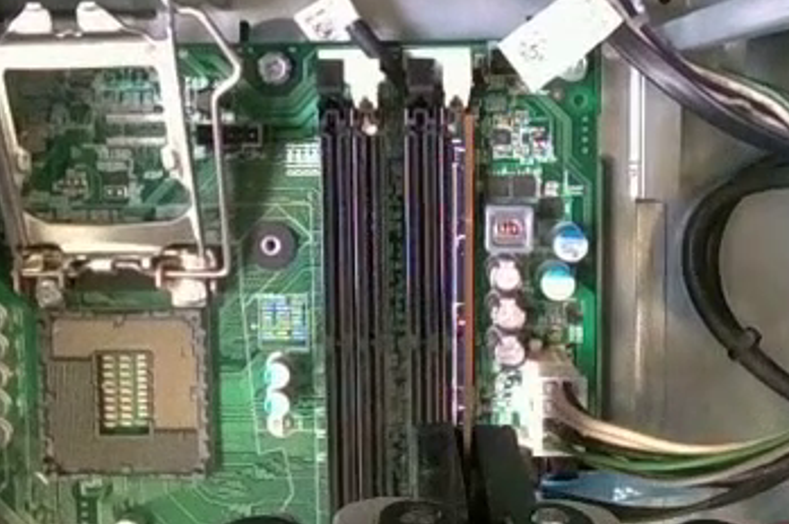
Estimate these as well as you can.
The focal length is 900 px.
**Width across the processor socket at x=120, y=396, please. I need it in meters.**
Approximately 0.040 meters.

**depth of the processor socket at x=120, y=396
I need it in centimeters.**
Approximately 22.3 centimeters.

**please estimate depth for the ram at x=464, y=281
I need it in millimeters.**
Approximately 211 millimeters.

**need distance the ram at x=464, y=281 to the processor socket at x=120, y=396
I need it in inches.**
Approximately 3.6 inches.

